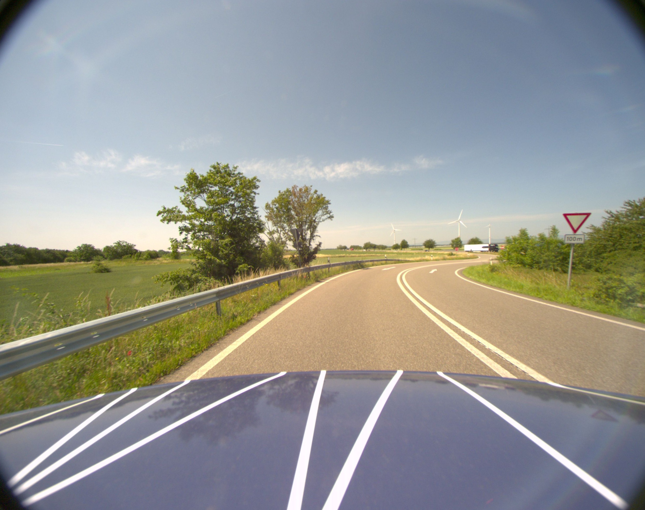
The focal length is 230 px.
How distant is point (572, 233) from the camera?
315 inches

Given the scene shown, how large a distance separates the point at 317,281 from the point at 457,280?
924cm

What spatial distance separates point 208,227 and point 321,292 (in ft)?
21.4

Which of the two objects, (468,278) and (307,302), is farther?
(468,278)

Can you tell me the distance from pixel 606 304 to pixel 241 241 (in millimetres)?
13462

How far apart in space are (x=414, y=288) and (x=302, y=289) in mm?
5392

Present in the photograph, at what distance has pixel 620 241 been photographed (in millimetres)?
23974

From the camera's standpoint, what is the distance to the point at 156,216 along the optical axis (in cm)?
1012

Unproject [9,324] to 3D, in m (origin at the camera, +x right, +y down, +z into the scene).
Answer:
(-21.25, 4.55, 15.34)

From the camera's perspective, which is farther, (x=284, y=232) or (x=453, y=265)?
(x=453, y=265)

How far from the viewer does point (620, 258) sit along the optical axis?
22519mm

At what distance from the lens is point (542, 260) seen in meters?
24.4

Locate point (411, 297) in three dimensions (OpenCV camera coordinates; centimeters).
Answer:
(341, 154, 876)

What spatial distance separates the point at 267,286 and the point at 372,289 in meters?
5.01

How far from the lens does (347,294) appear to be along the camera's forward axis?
30.4 feet

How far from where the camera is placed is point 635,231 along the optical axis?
23457 mm

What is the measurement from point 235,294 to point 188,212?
9.65 metres

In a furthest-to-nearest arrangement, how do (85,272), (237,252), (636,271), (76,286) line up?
(85,272) → (76,286) → (636,271) → (237,252)

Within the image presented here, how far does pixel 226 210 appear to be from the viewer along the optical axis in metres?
13.0

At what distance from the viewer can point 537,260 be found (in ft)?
80.0

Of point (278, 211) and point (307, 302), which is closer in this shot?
point (307, 302)

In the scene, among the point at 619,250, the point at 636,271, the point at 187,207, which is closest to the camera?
the point at 187,207

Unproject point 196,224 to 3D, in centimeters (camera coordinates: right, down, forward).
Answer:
(-596, -154, 1058)
